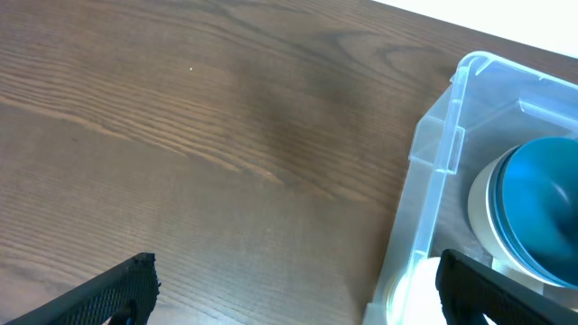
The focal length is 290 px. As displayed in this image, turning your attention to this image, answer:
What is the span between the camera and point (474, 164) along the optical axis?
1.391ft

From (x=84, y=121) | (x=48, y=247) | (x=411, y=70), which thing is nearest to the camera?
(x=48, y=247)

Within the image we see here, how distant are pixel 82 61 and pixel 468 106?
543mm

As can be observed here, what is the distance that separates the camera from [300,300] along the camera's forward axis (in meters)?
0.360

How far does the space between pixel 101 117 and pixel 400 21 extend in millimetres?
490

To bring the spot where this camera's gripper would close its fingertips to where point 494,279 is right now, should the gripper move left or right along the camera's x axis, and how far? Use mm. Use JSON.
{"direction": "right", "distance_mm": 51}

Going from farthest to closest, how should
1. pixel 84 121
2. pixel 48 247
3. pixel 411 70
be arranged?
pixel 411 70 → pixel 84 121 → pixel 48 247

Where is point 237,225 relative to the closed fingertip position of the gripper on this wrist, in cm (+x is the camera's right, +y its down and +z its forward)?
(-6.7, 4.6, 28.3)

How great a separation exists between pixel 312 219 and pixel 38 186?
1.166 ft

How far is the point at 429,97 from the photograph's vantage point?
17.95 inches

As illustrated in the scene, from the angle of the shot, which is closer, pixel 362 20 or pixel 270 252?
pixel 270 252

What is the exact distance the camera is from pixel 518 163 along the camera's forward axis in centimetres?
35.9

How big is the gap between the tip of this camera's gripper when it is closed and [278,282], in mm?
293

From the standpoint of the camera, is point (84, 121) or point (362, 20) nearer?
point (84, 121)

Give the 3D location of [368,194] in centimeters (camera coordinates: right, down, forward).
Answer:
(10.7, 4.3, 40.5)

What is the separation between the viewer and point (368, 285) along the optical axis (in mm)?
372

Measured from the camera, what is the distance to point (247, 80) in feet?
1.435

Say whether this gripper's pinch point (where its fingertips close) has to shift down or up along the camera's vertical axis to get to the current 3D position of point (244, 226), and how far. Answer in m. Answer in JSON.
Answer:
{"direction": "down", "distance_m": 0.048}

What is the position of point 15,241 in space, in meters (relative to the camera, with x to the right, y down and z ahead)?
(-0.333, 0.095, 0.351)

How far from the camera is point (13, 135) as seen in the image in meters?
0.386

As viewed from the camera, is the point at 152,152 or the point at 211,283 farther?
the point at 152,152

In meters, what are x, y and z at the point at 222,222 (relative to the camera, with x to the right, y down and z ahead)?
(-0.088, 0.076, 0.378)

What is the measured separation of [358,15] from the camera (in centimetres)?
48.9

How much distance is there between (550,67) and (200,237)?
0.621 m

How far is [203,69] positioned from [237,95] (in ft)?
0.215

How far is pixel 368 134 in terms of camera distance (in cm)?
43.0

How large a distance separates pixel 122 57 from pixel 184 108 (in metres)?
0.128
